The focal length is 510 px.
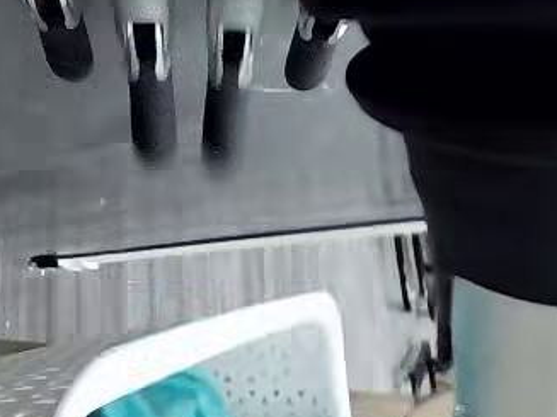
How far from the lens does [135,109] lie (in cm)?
15.0

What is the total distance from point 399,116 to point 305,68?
76mm

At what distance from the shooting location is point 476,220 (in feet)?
0.261

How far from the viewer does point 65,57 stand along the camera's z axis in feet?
0.443

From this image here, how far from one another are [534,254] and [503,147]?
0.78 inches

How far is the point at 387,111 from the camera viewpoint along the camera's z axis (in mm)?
73

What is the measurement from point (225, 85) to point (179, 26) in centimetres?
2.4

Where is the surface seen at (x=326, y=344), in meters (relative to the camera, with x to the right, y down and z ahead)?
(0.031, 0.090, 0.356)

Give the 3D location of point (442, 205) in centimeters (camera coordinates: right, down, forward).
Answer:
(2.6, -0.1, 8.4)

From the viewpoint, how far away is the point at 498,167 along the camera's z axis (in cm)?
7.0

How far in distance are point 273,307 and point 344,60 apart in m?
0.164

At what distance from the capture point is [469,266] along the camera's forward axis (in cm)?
8.7

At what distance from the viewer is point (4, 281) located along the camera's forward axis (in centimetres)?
73.3

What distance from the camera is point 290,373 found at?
1.181ft

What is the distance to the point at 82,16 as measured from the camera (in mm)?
134

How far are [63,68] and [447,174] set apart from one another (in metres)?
0.112

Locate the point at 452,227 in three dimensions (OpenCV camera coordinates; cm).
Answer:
(2.8, 0.3, 8.5)
